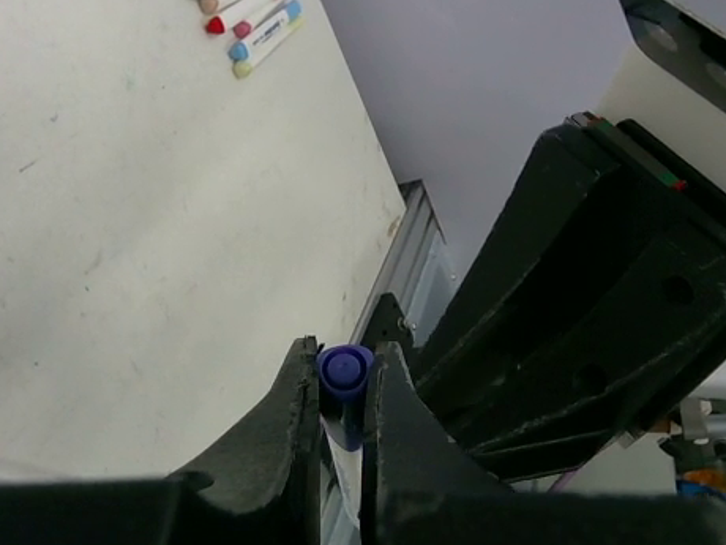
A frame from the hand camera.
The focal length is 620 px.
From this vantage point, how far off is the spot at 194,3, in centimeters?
43.3
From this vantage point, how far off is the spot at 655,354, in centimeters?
14.9
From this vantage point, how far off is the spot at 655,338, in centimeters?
14.8
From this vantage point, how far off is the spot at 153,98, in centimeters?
38.5
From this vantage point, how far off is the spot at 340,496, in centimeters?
50.5
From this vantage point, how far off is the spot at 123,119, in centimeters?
36.1
